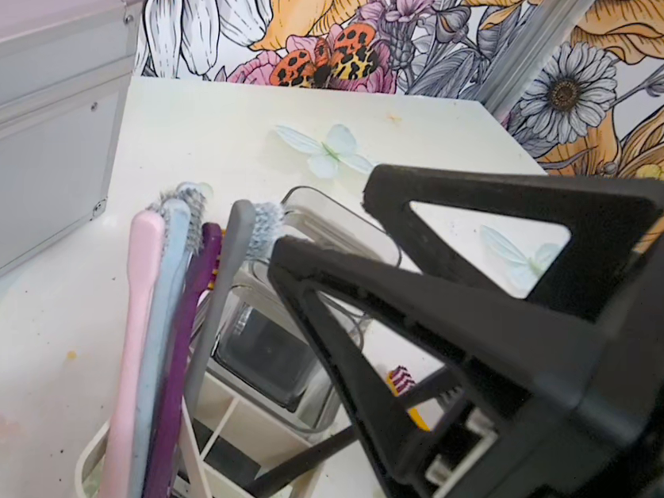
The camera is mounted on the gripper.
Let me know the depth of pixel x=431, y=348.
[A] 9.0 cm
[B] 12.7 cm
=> [B] 12.7 cm
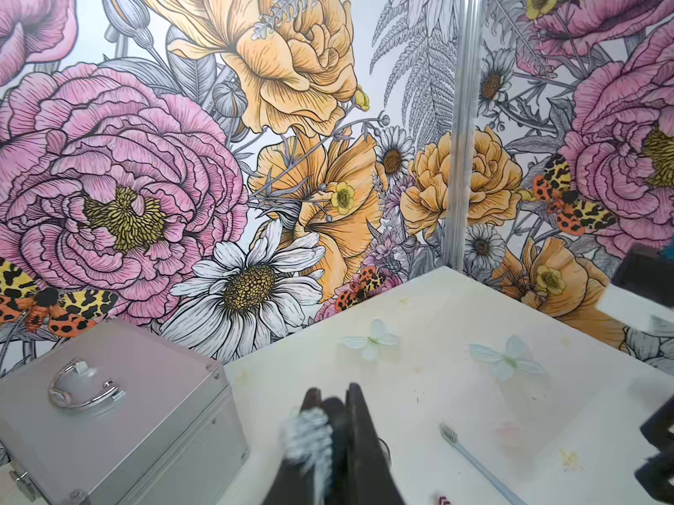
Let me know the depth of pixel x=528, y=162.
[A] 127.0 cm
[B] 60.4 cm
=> [B] 60.4 cm
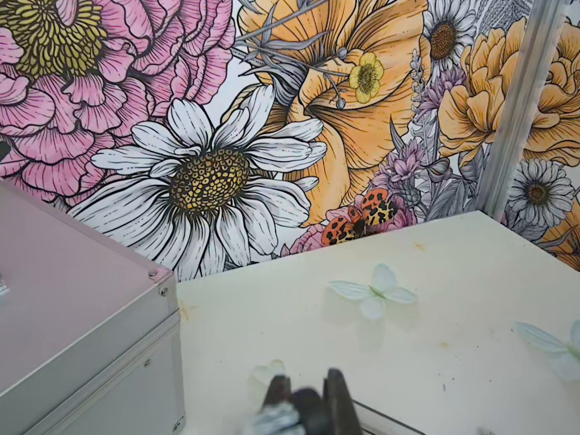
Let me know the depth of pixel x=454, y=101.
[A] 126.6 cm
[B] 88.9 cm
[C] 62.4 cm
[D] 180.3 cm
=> [C] 62.4 cm
